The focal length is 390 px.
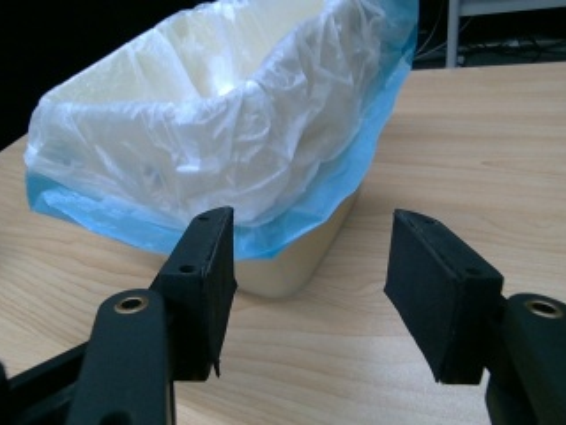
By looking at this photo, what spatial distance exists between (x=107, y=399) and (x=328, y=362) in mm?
185

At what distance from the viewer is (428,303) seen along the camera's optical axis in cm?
8.1

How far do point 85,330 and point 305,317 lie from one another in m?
0.164

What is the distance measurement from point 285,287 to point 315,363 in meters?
0.051

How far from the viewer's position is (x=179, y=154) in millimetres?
159

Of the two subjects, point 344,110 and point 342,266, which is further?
point 342,266

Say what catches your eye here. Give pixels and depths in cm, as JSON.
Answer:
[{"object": "bin", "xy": [241, 133], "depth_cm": 15.6}]

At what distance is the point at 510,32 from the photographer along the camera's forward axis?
5.905 ft

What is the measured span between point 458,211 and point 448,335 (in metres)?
0.221

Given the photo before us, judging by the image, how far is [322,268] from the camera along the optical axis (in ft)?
0.873

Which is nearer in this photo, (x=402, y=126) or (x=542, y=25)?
(x=402, y=126)

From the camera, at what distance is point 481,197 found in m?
0.276

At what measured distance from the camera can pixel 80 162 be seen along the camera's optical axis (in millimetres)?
206

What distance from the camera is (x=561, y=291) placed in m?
0.212

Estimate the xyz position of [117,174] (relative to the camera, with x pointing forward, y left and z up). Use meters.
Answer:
(0.195, 0.084, 0.019)

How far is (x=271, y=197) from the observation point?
0.165 m

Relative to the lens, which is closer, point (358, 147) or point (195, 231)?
point (195, 231)

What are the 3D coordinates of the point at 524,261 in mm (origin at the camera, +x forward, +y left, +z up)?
(232, -145, -29)
